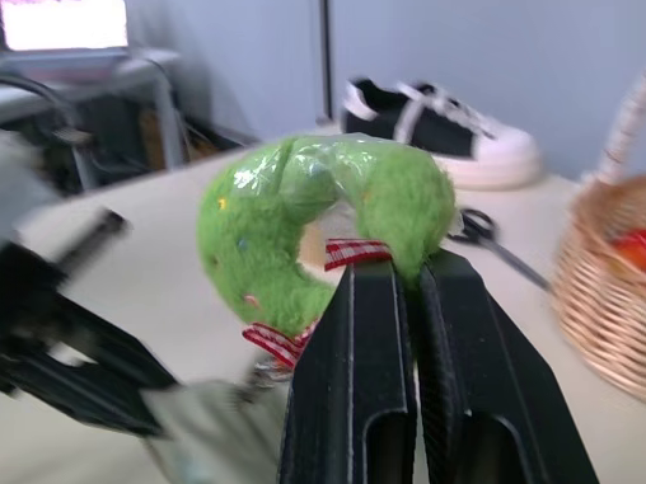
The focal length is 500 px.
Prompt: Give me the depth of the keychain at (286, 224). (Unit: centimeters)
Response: 11.7 cm

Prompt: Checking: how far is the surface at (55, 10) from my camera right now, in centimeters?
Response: 132.2 cm

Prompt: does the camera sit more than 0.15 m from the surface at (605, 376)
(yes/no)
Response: Yes

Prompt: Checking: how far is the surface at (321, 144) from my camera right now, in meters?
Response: 0.115 m

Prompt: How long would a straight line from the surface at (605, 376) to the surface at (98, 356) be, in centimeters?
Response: 34.0 cm

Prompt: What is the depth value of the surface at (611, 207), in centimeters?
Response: 41.7 cm

